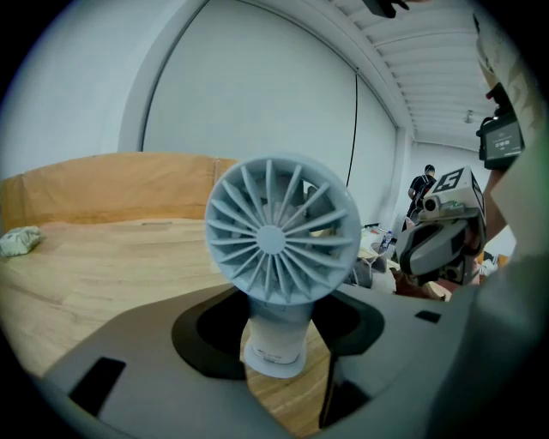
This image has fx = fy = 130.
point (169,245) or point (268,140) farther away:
point (268,140)
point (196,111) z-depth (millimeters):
514
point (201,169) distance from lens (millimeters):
460
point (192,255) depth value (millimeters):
268
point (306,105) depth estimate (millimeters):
807
